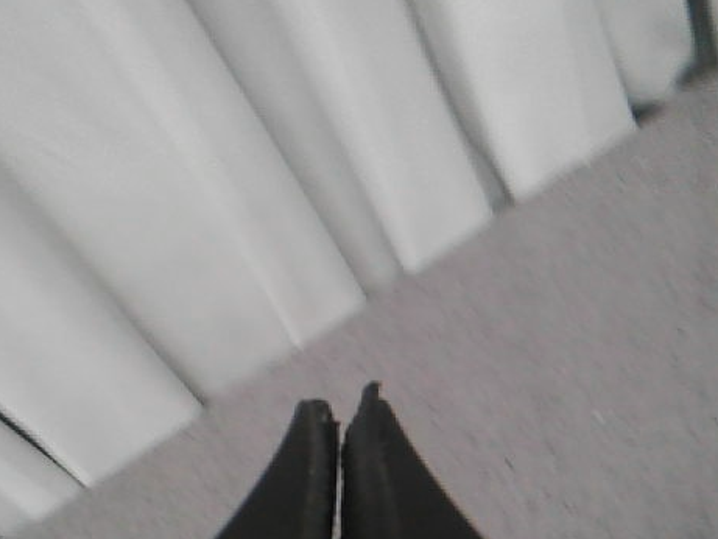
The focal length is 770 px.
> Distance of the spot at pixel (558, 179) from the lens, in cm?
65.8 centimeters
> does the spot at pixel (651, 530) exceed 30 centimeters in distance from the camera
yes
> Quick sanity check: the spot at pixel (270, 187) more than 80 centimeters out from the camera?
no
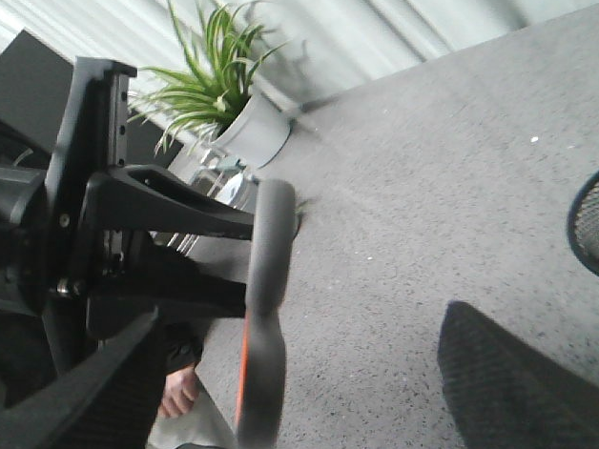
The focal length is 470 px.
> Distance of the spot at pixel (444, 347) from the lens, in cm?
11.6 centimeters
> does the spot at pixel (126, 225) exceed 50 centimeters in distance from the camera
no
> Quick sanity check: the spot at pixel (485, 230) more than 80 centimeters out from the camera?
no
